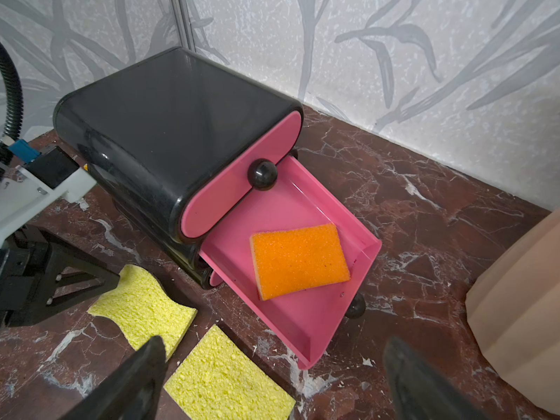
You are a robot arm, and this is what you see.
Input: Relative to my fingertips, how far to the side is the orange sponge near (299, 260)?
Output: Estimate: 30 mm right.
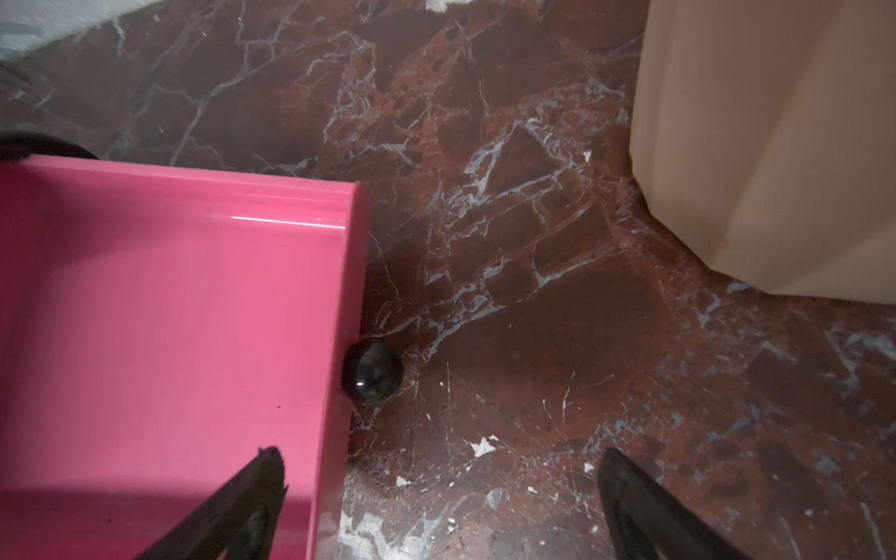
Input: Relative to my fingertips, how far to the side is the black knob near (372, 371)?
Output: Estimate: 31 mm left.
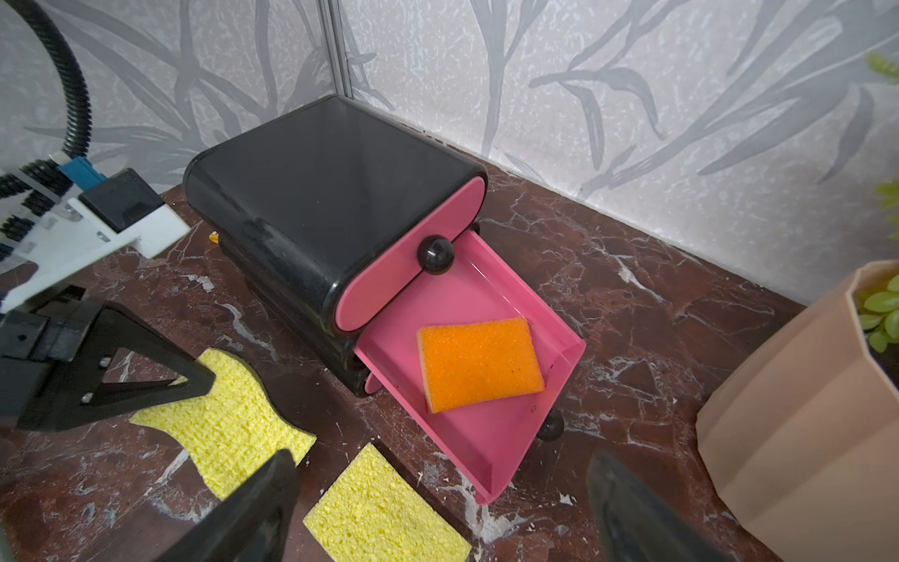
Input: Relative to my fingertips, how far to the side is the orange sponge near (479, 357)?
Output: Estimate: 36 mm right.
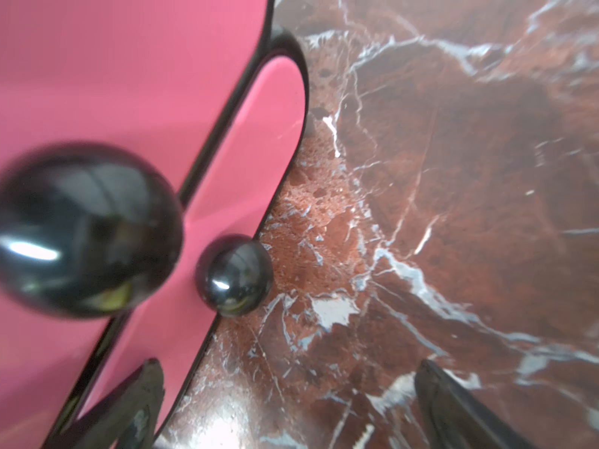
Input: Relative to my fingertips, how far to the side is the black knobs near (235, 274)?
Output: Estimate: 20 mm left.
